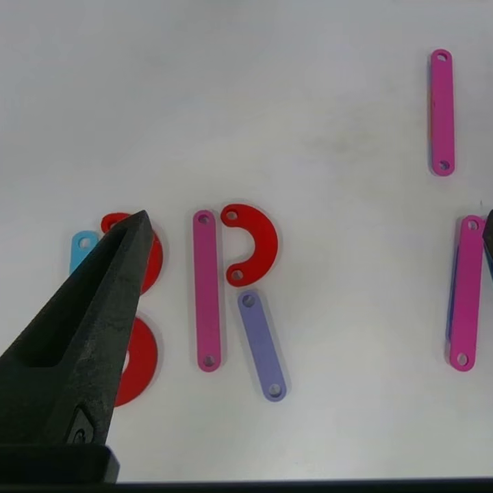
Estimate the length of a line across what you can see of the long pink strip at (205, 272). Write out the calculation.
Physical size ≈ 12.9 cm
Opposite edges: (204, 210), (209, 371)
Size in the image = sqrt((209 - 204)^2 + (371 - 210)^2) = 161 px
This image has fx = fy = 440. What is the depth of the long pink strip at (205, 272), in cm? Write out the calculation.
Depth = focal length * physical size / size in the image = 440 * 12.9 / 161 = 35.3 cm
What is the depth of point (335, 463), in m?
0.33
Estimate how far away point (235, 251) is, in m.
0.37
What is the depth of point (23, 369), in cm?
7.4
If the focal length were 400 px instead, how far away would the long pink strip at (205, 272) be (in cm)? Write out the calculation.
Depth = focal length * physical size / size in the image = 400 * 12.9 / 161 = 32.0 cm
